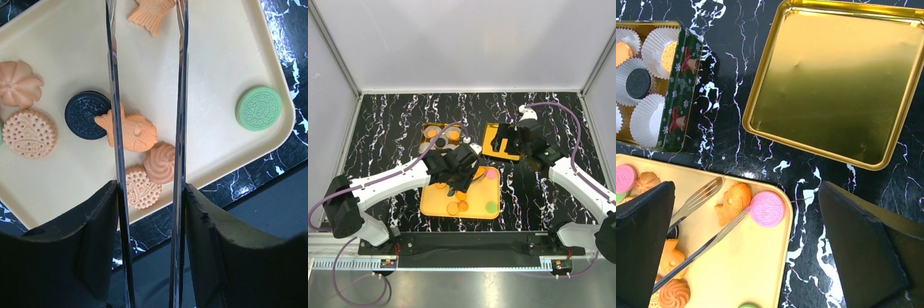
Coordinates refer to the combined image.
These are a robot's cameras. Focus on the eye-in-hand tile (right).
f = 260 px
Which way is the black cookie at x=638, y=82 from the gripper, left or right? left
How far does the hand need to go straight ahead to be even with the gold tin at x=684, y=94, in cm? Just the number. 20.4
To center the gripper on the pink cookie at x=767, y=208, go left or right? right
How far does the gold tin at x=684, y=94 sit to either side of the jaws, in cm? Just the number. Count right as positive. -8.4
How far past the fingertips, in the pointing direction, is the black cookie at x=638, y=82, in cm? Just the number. 24.7
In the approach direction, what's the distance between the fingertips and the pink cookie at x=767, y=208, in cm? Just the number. 6.8
